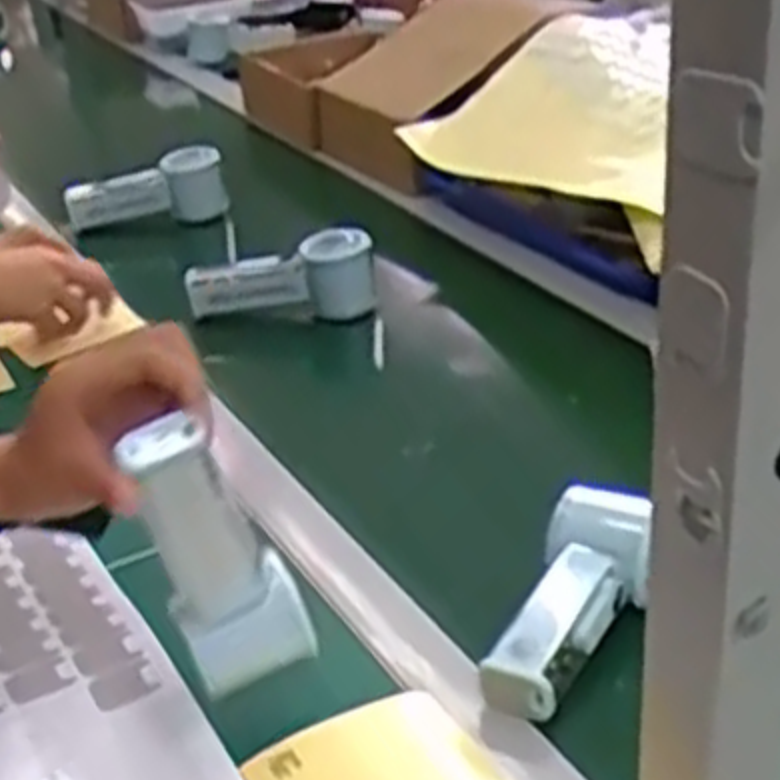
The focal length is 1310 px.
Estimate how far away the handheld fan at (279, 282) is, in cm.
108.0
